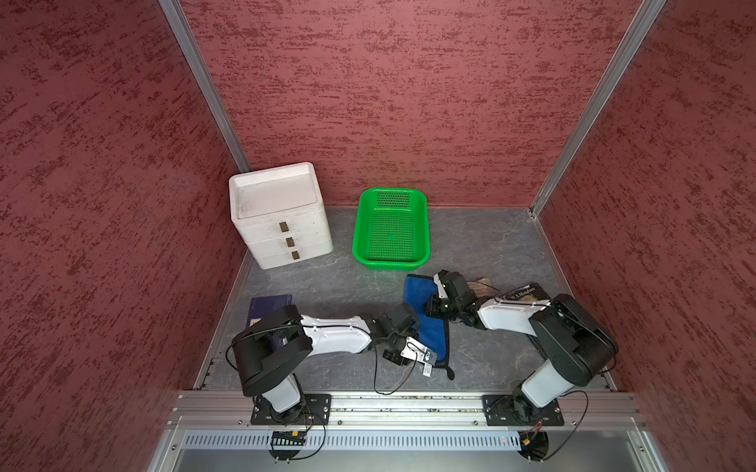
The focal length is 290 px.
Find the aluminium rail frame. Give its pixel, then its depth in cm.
(601, 432), 77.0 cm
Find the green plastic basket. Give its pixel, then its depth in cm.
(391, 227), 115.2 cm
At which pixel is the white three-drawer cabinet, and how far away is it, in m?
(279, 211), 0.880 m
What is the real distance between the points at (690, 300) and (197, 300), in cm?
125.5
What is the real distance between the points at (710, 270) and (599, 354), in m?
0.379
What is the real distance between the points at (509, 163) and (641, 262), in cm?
52.7
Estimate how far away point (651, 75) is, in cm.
73.3
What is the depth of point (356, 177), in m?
1.150
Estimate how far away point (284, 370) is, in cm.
44.8
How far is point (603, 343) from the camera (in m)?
0.471
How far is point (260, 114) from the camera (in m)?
0.946
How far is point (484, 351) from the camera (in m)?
0.864
